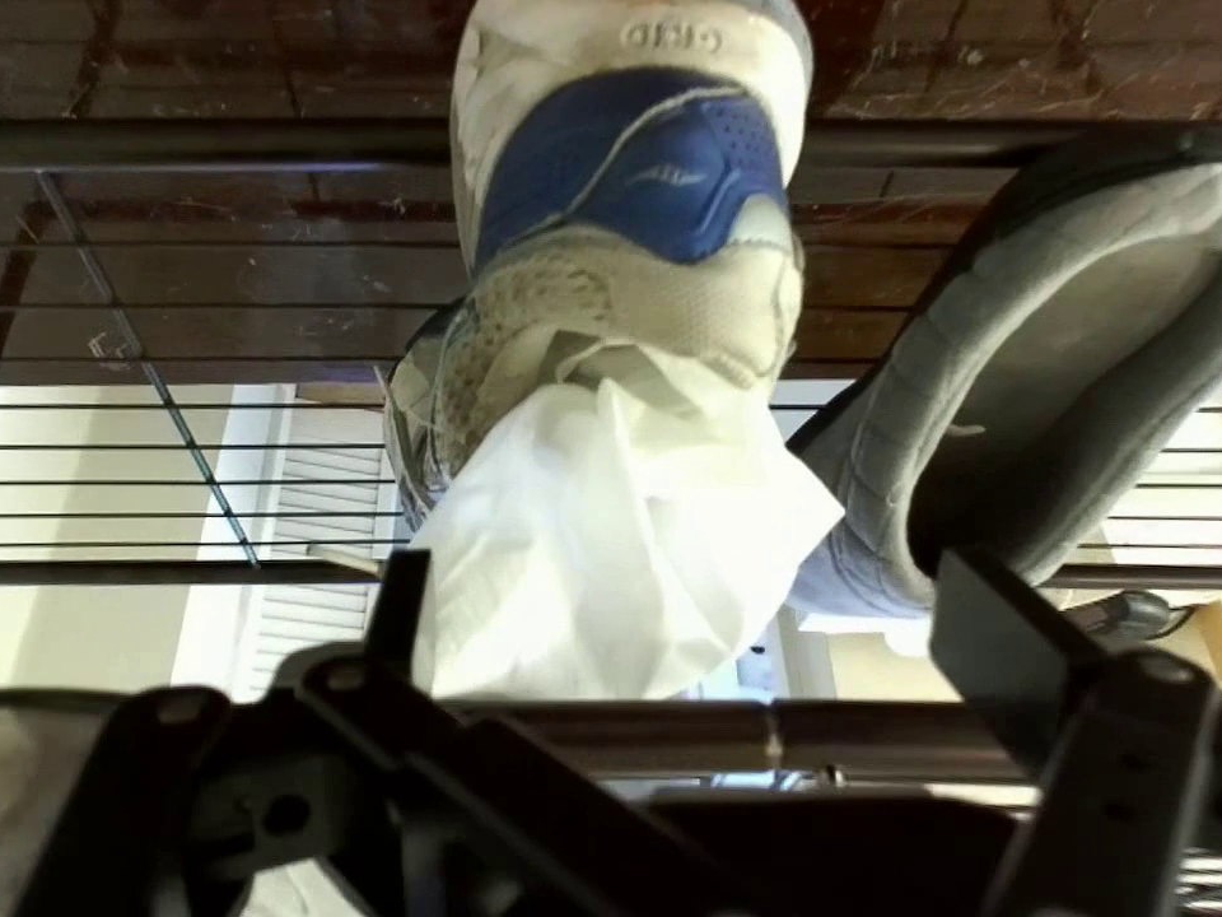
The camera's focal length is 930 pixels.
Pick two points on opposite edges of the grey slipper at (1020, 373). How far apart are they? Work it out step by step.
Actual size ≈ 8.9 cm
Edge pixels: (928, 288), (1135, 479)
Size in pixels = sqrt((1135 - 928)^2 + (479 - 288)^2) = 282 px
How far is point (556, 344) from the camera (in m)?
0.20
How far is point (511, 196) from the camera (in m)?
0.21
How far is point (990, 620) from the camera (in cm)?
14.1
